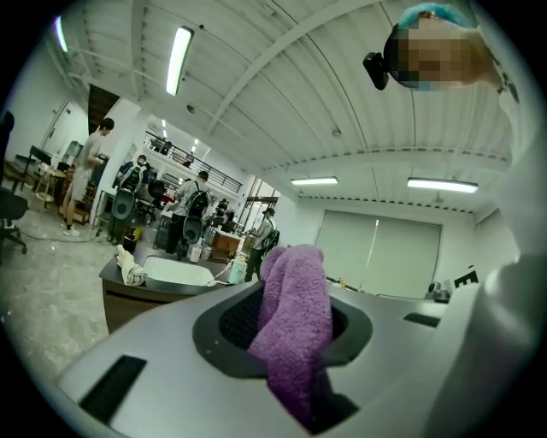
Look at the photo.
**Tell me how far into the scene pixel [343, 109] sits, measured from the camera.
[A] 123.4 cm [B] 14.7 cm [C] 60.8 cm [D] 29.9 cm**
A

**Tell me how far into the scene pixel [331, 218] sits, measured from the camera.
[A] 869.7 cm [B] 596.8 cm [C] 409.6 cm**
C

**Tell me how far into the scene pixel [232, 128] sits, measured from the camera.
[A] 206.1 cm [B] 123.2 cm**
A

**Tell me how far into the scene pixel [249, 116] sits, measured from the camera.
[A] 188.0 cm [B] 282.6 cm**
A

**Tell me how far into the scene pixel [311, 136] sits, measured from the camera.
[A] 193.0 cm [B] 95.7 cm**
A

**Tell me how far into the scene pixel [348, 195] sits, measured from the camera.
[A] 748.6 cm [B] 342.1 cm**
B

